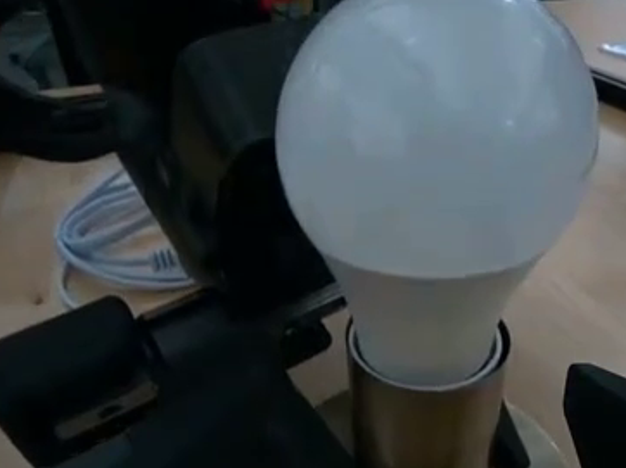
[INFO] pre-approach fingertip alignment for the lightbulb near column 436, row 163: Right 0 cm / up 4 cm
